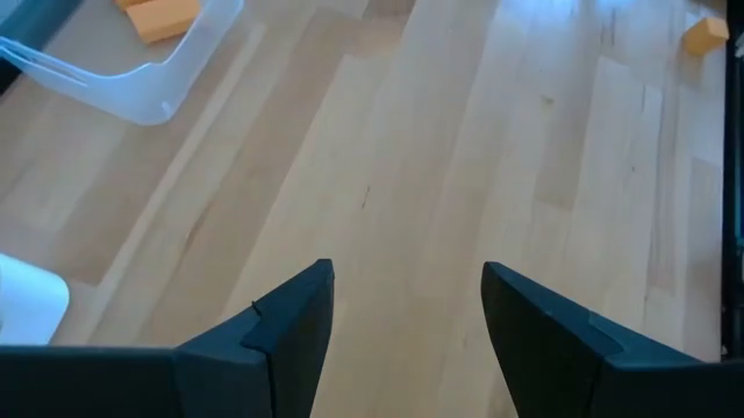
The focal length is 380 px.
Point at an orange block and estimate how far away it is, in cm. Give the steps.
Position in the image: (706, 36)
Edge pixels: (699, 22), (712, 49)
Apparent size = √((712 - 699)² + (49 - 22)²) = 30 px
Real size ≈ 4.1 cm
Distance = focal length × real size / apparent size = 380 × 4.1 / 30 = 51.9 cm
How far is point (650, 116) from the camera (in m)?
0.460
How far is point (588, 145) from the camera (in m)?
0.426
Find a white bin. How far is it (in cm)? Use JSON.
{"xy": [141, 94], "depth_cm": 28.3}
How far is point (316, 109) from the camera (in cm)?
37.0
